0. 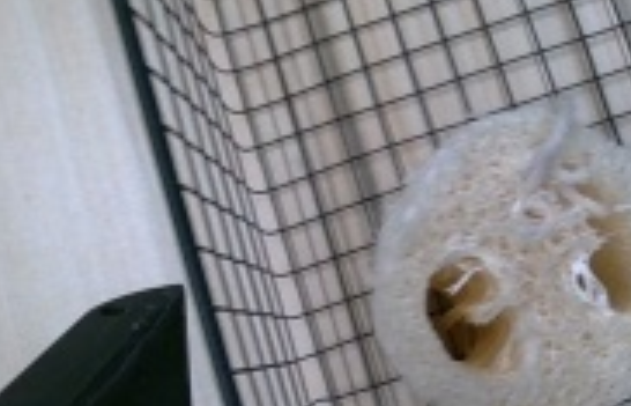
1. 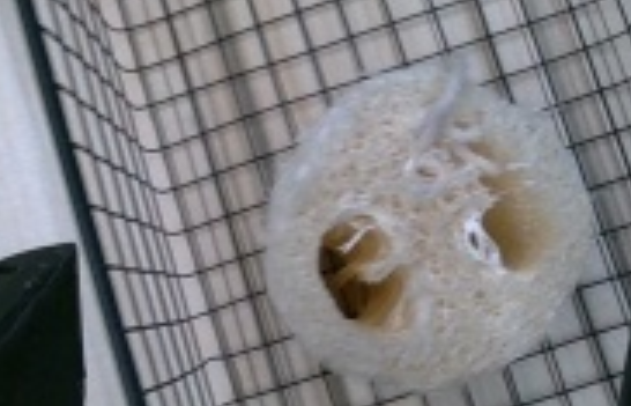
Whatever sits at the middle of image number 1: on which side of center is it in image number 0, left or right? right
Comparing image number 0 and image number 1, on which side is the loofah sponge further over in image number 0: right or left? right
